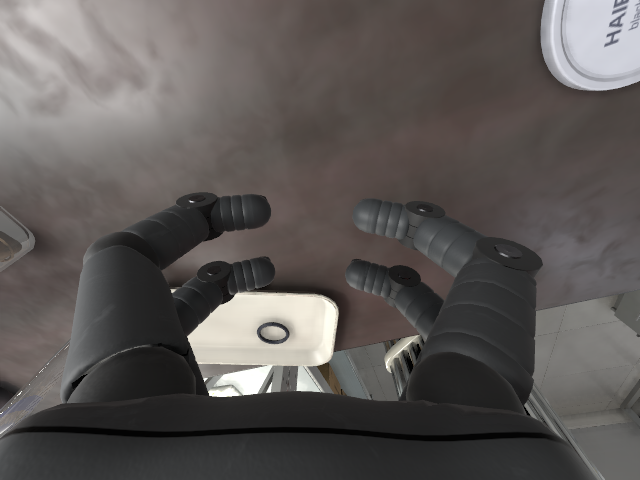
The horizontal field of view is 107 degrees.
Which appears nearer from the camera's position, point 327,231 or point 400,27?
point 400,27

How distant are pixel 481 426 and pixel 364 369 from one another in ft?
6.486

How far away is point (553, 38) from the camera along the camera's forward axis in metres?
0.149

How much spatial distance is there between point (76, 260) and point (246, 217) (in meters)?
0.274

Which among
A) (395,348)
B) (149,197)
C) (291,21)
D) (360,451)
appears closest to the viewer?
(360,451)

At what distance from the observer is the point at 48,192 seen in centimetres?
21.2

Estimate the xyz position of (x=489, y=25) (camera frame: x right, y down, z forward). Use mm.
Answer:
(108, -137, 152)

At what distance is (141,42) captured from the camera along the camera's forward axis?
15.6 centimetres

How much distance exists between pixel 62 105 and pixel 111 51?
6.0 cm

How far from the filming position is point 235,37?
0.155 meters

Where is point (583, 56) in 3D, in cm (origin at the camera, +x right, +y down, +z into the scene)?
(17.1, -11.9, 15.5)

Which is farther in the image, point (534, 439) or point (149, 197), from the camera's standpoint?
point (149, 197)

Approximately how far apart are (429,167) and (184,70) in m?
0.197

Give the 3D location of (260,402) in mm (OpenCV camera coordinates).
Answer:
(-9, 24, 35)

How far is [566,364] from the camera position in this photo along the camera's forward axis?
172.6 centimetres

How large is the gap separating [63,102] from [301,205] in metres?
0.189

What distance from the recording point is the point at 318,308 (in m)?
0.293

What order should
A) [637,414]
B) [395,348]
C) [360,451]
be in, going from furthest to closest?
[637,414], [395,348], [360,451]

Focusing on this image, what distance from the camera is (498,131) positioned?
0.186 m

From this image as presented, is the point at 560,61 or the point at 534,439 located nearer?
the point at 534,439

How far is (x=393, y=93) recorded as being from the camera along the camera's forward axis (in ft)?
0.564

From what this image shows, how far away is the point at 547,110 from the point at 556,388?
9.089 feet

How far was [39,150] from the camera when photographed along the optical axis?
19.2cm
